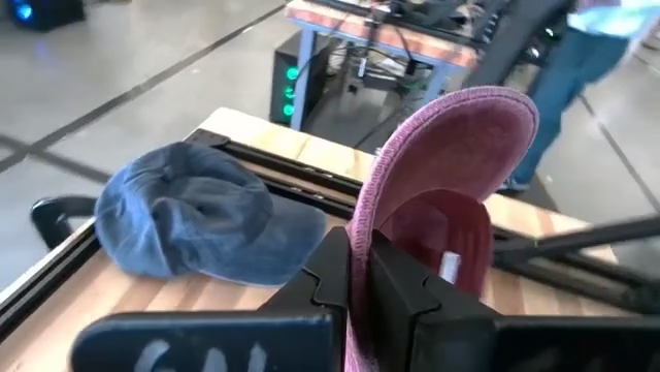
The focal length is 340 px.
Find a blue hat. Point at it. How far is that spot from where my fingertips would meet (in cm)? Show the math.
Where the fingertips would meet: at (363, 247), depth ≈ 11.0 cm
Blue hat: at (197, 211), depth ≈ 38.4 cm
Forward = object depth - fingertip depth = 38.4 - 11.0 = 27.4 cm
Right of the fingertips ≈ -16.5 cm
Down from the fingertips ≈ 0.7 cm
Distance = sqrt(forward^2 + right^2 + down^2) = sqrt(27.4^2 + (-16.5)^2 + 0.7^2) = 32.0 cm
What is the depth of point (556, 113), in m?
1.724
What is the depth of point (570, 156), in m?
2.623
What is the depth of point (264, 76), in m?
2.788
